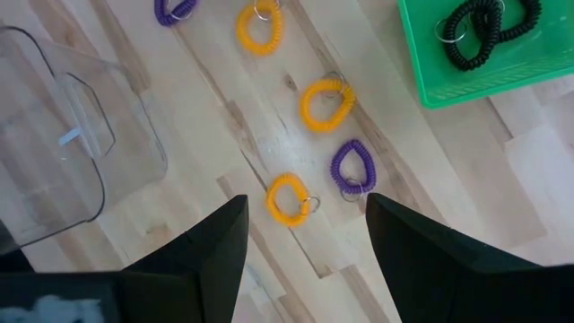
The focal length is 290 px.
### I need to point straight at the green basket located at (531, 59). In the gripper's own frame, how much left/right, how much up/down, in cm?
The in-plane displacement from the gripper axis to the green basket located at (531, 59) amounts to 20.1 centimeters to the right and 4.9 centimeters up.

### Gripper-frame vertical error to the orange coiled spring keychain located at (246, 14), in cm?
It's 9.0 centimeters up.

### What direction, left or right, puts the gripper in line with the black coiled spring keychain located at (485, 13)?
Going by the photo, right.

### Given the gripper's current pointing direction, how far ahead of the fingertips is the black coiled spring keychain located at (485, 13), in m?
Still 0.172 meters.

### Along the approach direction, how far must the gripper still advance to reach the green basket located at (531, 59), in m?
Approx. 0.168 meters.

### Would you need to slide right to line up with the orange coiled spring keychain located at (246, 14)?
Nope

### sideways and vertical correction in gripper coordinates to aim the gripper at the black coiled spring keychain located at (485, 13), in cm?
It's 15.5 centimeters to the right and 8.5 centimeters up in the gripper's frame.

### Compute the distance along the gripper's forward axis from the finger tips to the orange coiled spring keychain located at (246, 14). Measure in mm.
229 millimeters in the pointing direction.

